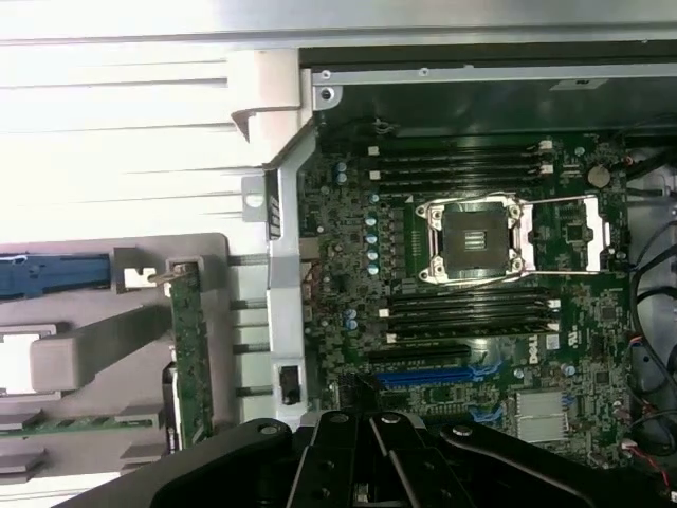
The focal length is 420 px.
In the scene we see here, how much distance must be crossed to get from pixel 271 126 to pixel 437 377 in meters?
0.259

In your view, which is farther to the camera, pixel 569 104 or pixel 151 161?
pixel 151 161

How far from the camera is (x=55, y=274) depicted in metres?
0.259

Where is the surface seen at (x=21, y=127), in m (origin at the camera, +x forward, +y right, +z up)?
(0.365, -0.280, 0.116)

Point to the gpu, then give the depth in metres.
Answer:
(191,350), 0.315 metres

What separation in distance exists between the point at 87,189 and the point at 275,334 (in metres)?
0.269

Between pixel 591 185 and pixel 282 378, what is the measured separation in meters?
0.321

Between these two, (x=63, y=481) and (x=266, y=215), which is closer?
(x=266, y=215)

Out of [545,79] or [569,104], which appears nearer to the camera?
[545,79]

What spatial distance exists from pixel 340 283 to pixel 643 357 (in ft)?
0.947

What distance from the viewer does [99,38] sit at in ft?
1.195

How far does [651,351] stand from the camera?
357 mm

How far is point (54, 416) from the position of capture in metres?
0.362

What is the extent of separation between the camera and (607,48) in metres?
0.211

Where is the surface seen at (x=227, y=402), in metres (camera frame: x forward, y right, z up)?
(0.373, -0.099, -0.129)

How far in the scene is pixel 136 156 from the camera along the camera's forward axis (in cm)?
36.8

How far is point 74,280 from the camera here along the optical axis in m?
0.281

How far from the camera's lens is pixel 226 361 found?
0.372 metres
